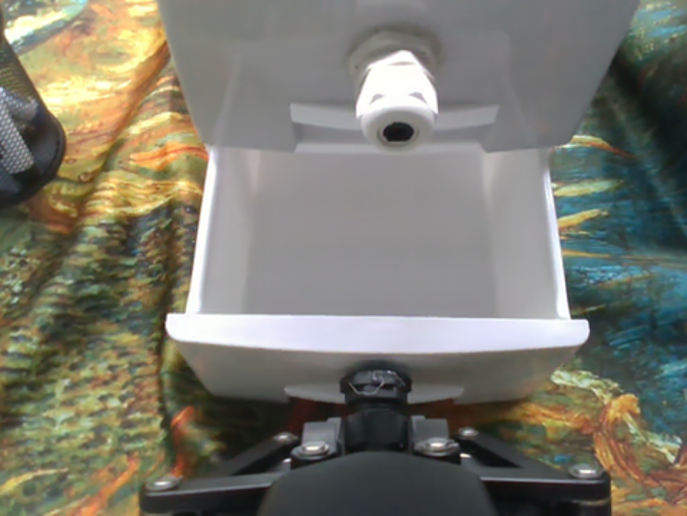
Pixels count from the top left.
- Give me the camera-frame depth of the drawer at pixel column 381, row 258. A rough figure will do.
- Approx. 0.36 m.
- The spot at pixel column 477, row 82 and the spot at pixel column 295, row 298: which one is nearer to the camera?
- The spot at pixel column 477, row 82.
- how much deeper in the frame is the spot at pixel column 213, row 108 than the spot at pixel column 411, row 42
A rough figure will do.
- Approx. 0.04 m.
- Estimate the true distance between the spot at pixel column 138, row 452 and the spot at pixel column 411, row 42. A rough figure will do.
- Approx. 0.21 m.
